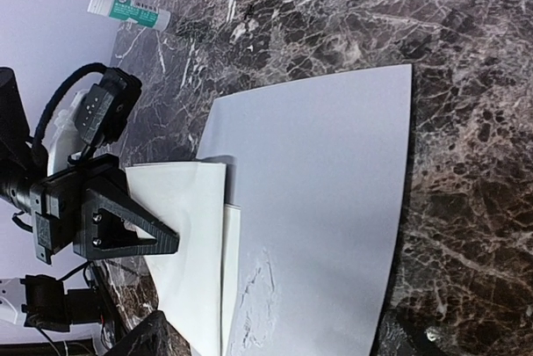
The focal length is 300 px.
Input: fingertips to the white glue stick under 0.6 m?
Output: Yep.
